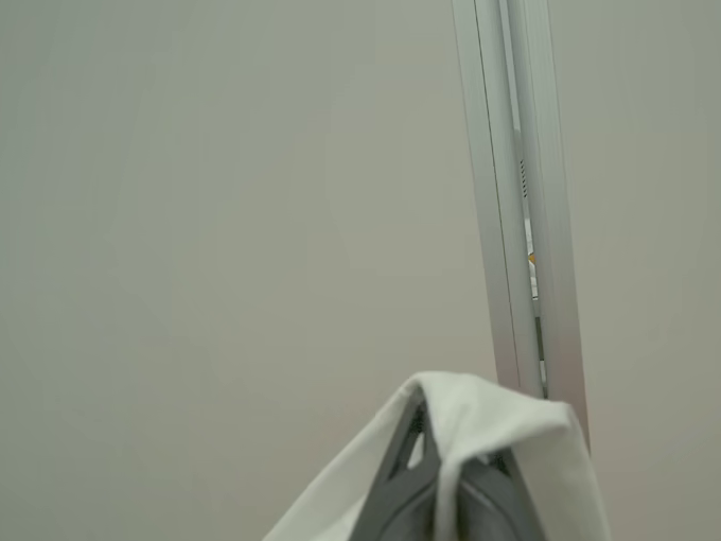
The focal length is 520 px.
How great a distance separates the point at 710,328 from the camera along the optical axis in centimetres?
35.4

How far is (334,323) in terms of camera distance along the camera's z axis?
1.642ft

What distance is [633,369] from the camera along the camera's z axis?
381 millimetres

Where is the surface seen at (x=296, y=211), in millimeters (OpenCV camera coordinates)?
(-59, -55, 520)

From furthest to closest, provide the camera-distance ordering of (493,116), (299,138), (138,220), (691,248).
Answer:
(138,220), (299,138), (493,116), (691,248)

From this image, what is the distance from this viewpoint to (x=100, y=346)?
2.102 feet

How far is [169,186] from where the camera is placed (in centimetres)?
59.1

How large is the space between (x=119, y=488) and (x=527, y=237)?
21.41 inches

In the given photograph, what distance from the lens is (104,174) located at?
2.078 feet

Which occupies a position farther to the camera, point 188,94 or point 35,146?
point 35,146

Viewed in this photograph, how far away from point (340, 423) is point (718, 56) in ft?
1.428

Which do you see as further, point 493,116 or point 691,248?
point 493,116

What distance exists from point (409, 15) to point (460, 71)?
6.8 centimetres

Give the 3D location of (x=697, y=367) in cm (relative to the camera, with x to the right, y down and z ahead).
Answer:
(25.4, 7.3, 35.8)

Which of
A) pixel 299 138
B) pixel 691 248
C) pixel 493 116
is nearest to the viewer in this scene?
pixel 691 248

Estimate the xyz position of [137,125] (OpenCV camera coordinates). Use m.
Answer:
(-0.234, -0.152, 0.608)

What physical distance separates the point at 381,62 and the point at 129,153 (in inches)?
12.07

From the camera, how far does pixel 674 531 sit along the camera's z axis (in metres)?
0.362

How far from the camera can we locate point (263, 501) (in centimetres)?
53.9

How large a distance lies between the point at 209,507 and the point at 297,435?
144 millimetres

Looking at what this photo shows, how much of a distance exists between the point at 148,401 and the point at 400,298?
32.5 centimetres

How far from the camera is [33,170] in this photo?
2.249 feet

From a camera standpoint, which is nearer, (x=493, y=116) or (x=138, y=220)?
(x=493, y=116)
